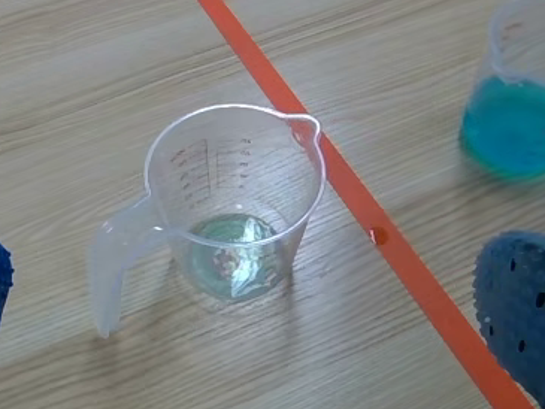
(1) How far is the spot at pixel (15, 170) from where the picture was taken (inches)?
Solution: 15.9 inches, roughly.
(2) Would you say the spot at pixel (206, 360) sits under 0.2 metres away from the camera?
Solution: No.
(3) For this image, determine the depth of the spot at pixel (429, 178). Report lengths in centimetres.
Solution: 42.1 centimetres from the camera.
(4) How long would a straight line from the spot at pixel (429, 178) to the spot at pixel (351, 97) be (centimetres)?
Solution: Somewhere around 8.9 centimetres.
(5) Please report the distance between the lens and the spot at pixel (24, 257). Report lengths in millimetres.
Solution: It's 363 millimetres away.
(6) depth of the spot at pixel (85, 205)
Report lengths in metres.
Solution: It's roughly 0.390 metres from the lens.
